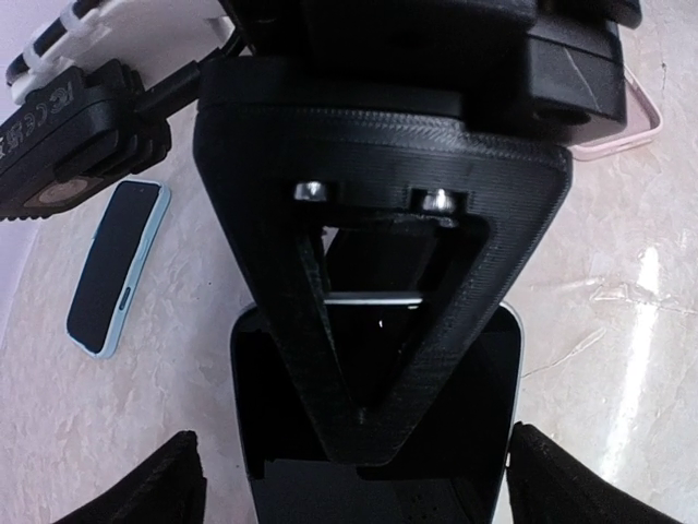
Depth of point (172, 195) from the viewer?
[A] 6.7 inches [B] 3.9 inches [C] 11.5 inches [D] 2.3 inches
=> [C] 11.5 inches
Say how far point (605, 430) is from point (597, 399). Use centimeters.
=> 1.7 centimeters.
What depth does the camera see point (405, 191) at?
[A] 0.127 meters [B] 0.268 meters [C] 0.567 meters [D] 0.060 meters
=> [D] 0.060 meters
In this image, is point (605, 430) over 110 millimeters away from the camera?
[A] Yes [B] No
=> [A] Yes
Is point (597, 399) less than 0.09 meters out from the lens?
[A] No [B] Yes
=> [A] No
